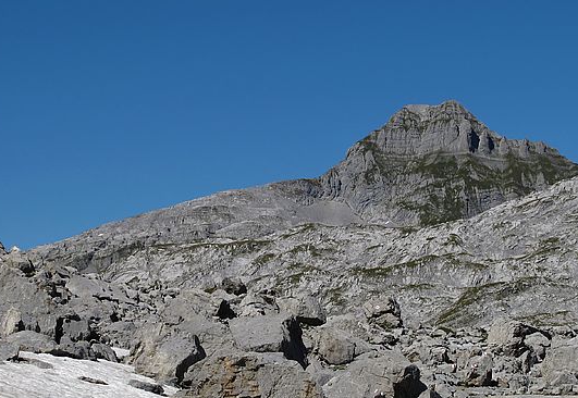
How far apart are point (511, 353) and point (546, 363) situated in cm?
1012

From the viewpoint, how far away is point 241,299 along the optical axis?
76453 mm

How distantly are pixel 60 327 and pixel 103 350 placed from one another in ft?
10.5

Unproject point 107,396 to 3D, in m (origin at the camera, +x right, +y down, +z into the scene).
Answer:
(-8.17, 8.90, 34.60)

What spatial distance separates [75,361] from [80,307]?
18214 millimetres

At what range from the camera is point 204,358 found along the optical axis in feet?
142

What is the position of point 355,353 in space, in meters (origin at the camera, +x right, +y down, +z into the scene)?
(4.97, 11.62, 56.74)

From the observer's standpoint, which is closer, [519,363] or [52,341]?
[52,341]

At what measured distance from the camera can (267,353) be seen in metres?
43.3

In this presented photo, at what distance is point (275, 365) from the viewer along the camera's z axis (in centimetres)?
3847

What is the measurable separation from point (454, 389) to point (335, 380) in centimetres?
1658

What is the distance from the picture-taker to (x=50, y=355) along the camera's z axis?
135 feet

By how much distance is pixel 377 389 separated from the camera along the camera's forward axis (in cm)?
4282

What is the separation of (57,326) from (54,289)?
10.3 m

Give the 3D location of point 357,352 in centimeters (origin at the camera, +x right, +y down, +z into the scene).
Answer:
(515, 1160, 5701)

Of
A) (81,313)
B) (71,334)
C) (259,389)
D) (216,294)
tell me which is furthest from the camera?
(216,294)

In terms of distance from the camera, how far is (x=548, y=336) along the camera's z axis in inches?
2962

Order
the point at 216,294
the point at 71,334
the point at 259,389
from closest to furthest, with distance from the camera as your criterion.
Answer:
the point at 259,389 → the point at 71,334 → the point at 216,294

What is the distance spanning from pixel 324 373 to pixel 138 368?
11610mm

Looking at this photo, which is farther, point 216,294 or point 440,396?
point 216,294

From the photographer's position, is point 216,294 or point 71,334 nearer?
point 71,334

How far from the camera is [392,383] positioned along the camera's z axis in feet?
150

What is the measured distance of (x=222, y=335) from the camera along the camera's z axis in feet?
152
